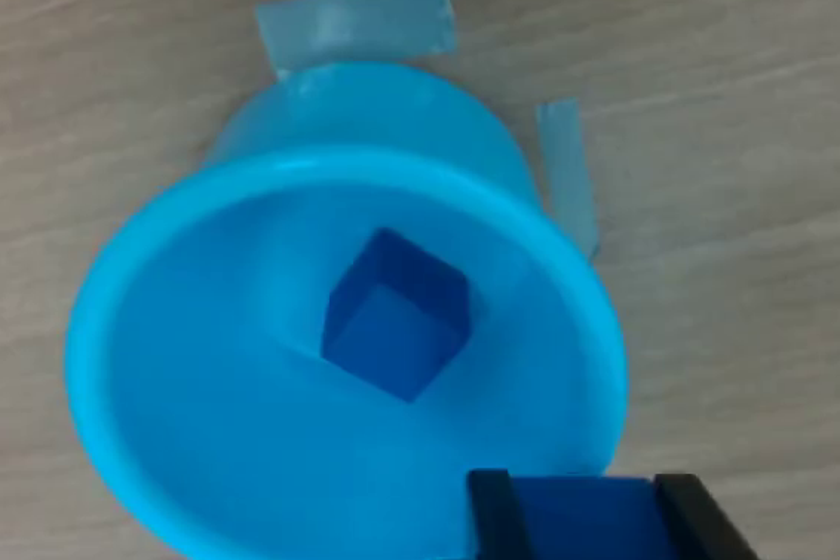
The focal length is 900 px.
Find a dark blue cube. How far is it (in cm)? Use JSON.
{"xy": [398, 305], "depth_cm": 20.4}
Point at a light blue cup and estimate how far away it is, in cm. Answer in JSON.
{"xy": [254, 453], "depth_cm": 20.2}
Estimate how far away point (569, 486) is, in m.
0.152
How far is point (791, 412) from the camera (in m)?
0.254
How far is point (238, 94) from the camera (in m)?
0.216
